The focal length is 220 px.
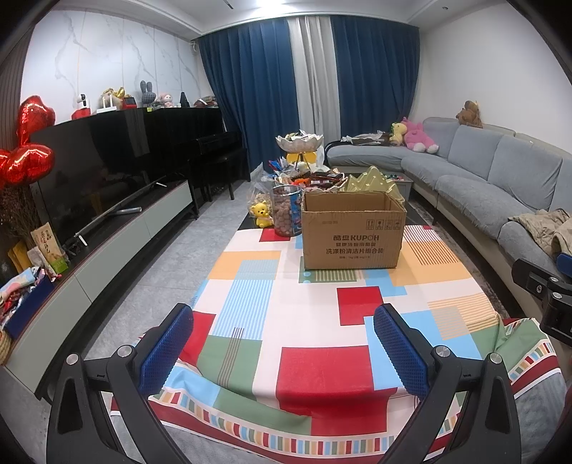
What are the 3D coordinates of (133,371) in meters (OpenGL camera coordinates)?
(-0.053, -0.046, -0.054)

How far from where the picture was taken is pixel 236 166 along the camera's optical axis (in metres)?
2.465

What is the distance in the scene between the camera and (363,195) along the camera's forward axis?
0.557 metres

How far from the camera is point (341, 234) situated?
46.6 cm

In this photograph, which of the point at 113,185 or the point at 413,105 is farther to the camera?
the point at 413,105

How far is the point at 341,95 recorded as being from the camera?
7.589ft

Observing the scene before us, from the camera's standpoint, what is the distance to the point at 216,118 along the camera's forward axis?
2.526 metres

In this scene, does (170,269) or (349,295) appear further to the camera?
(170,269)

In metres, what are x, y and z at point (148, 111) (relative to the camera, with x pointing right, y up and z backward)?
(-1.193, 1.163, -1.411)

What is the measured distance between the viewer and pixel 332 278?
0.499m

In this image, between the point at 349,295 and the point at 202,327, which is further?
the point at 349,295

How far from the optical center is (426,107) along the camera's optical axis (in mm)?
2173

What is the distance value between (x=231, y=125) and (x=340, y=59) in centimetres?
174.9

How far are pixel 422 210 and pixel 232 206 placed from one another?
1.806 meters

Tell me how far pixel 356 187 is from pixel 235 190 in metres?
2.202

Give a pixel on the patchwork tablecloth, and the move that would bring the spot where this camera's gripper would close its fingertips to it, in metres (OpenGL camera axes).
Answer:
(307, 343), offset (0.043, -0.142, -0.228)

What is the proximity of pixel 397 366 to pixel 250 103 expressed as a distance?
3.050m

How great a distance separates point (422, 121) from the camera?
2.309 m
